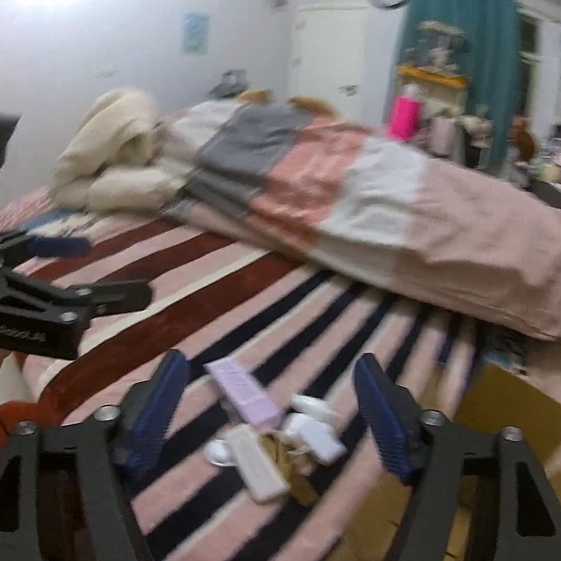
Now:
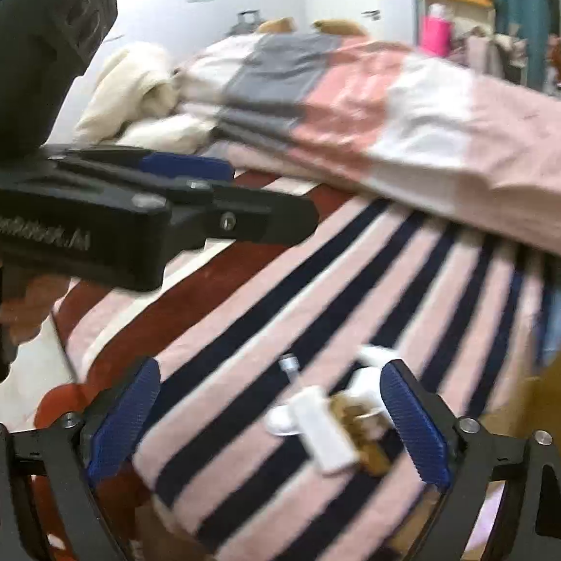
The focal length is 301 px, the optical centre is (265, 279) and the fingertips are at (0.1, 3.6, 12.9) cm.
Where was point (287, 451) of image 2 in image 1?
[224, 479]
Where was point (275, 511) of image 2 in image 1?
[212, 532]
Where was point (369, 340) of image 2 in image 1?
[302, 391]
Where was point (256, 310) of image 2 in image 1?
[202, 357]
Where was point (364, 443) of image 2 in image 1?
[294, 477]
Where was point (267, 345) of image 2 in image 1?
[210, 388]
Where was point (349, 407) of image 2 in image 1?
[282, 444]
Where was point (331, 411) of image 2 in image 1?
[265, 447]
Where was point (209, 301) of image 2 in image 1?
[160, 344]
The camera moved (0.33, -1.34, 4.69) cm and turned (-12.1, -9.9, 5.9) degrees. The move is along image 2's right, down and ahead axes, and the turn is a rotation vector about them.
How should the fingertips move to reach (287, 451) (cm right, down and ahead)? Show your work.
Match in image 1: (224, 479)
Lens distortion: too large to triangulate
Estimated depth ≈ 24.9 cm
Right of the camera ≈ 2.0 cm
Down from the camera ≈ 16.2 cm
Offset = (right, down, depth) - fingertips = (2.0, 16.2, 24.9) - (0.1, 3.6, 12.9) = (1.9, 12.6, 12.0) cm
Would closing now pinch that exact spot? no
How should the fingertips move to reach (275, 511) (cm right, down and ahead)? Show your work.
Match in image 1: (212, 532)
Lens distortion: too large to triangulate
Estimated depth ≈ 20.9 cm
Right of the camera ≈ 0.8 cm
Down from the camera ≈ 20.7 cm
Offset = (right, down, depth) - fingertips = (0.8, 20.7, 20.9) - (0.1, 3.6, 12.9) = (0.7, 17.1, 8.0) cm
Would closing now pinch that exact spot? no
